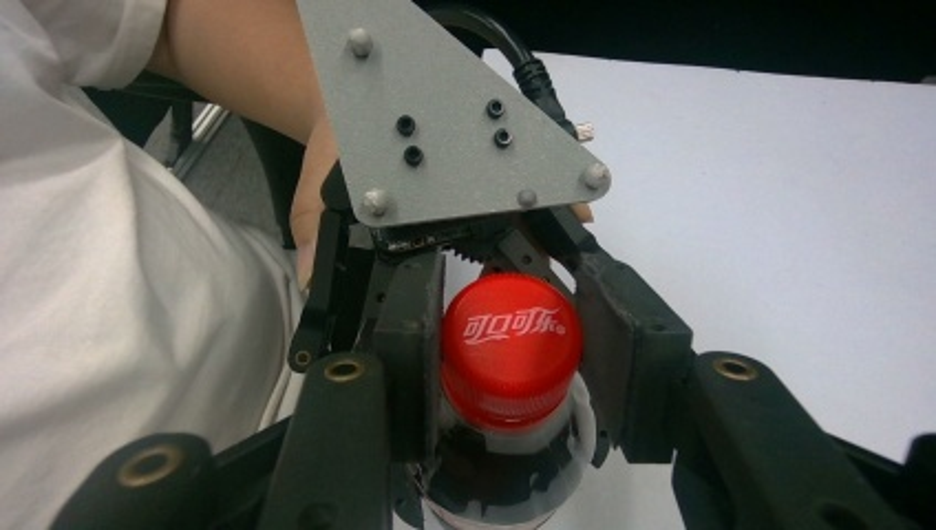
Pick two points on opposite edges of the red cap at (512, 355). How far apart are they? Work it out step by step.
Physical size ~ 3.4 cm
Endpoints: (512, 274), (512, 431)
Apparent size = 431 - 274 = 157 px
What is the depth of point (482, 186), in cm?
13.5
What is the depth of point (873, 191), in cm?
37.8
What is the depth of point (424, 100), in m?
0.13
